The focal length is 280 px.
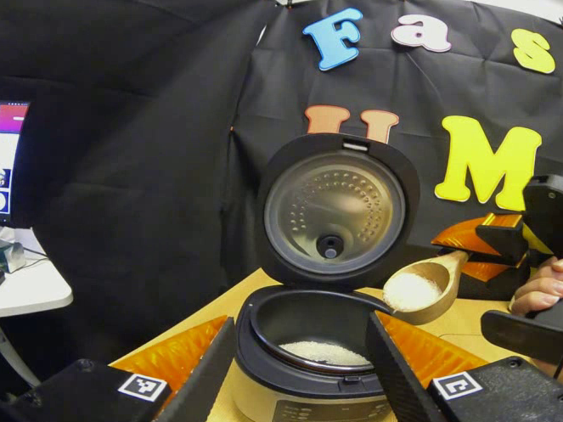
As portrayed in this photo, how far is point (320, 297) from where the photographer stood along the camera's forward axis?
0.339m

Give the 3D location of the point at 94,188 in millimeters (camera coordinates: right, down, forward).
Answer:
(-562, -73, 663)

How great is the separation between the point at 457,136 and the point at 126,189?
1.016 metres

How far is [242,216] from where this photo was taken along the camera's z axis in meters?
0.940

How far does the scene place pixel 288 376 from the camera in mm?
177

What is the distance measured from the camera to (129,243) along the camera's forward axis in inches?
29.71

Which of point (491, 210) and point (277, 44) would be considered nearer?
point (491, 210)

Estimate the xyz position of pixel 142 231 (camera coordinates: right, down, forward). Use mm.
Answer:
(-446, 75, 779)

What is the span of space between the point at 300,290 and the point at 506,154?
2.403 ft

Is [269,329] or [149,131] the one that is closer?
[269,329]

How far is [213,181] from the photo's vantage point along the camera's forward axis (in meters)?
0.929

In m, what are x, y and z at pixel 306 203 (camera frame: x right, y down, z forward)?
(0.031, -0.011, 0.336)

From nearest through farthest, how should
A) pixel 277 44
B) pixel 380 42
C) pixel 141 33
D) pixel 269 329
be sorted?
pixel 269 329
pixel 141 33
pixel 380 42
pixel 277 44

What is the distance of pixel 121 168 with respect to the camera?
70.9 cm

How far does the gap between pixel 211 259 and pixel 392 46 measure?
3.638ft

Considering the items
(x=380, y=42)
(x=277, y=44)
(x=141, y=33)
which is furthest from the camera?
(x=277, y=44)

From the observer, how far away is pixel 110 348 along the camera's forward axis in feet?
2.292

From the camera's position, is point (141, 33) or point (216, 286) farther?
point (216, 286)

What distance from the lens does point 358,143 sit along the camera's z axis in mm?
289

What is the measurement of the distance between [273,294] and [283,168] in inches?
6.78

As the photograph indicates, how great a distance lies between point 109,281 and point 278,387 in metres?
0.785

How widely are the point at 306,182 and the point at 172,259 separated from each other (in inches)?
27.84

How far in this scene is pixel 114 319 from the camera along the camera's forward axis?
2.356 ft
